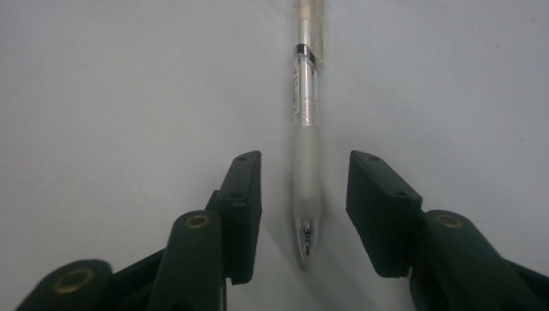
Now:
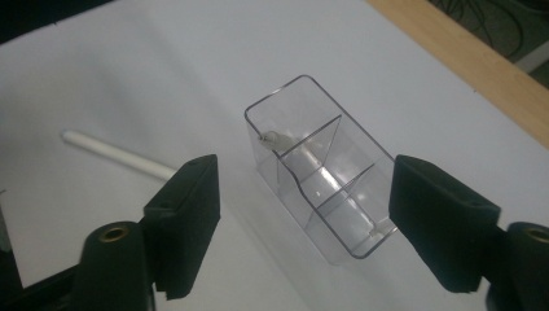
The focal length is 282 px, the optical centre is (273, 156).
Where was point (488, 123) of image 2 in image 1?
out of view
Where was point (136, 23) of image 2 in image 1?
out of view
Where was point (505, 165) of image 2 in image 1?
out of view
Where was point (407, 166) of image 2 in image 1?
on the gripper
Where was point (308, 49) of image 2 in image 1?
out of view
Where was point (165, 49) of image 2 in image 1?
out of view
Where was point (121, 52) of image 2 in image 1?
out of view
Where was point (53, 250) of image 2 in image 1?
out of view
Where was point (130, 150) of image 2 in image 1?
out of view
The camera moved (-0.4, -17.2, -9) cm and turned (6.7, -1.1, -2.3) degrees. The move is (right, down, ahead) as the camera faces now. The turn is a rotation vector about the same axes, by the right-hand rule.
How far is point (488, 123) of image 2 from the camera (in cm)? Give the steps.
Same point in image 1: out of view, so can't triangulate
Estimated depth ≈ 31.6 cm
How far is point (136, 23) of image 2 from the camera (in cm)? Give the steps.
Same point in image 1: out of view, so can't triangulate
Estimated depth ≈ 38.2 cm
